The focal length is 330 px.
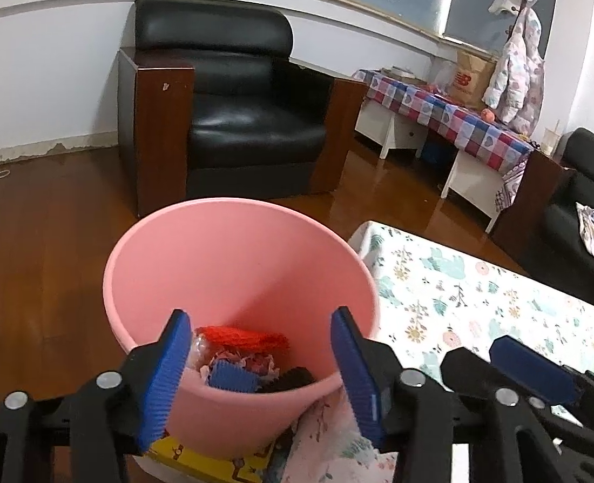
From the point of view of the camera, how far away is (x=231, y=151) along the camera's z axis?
3.568ft

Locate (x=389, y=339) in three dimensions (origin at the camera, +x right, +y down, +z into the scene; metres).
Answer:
(0.084, 0.086, 0.281)

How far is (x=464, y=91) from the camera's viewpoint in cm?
176.2

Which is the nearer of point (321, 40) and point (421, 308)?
point (421, 308)

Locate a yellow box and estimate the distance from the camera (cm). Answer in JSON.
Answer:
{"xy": [211, 463], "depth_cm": 32.4}

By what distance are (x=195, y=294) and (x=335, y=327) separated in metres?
0.286

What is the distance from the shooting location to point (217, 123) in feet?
3.467

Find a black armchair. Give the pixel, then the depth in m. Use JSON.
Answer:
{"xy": [244, 120], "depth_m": 1.132}

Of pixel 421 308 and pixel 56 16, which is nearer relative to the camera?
pixel 421 308

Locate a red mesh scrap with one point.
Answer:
(247, 337)

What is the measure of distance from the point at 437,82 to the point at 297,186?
142.2 centimetres

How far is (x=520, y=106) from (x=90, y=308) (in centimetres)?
225.6

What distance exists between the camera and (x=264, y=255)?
36.1 centimetres

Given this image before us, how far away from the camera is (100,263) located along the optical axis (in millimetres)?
893

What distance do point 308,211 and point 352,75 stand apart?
1279 mm

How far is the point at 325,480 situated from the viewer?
6.85 inches

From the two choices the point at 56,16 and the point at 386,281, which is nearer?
the point at 386,281

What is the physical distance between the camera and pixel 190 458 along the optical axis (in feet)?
1.053

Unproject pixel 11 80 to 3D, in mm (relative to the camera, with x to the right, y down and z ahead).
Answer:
(-1330, -768, 995)

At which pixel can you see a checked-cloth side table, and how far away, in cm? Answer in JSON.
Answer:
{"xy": [444, 109], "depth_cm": 164.5}

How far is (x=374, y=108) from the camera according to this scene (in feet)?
6.896

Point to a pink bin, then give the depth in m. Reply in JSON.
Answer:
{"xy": [244, 266], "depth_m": 0.370}
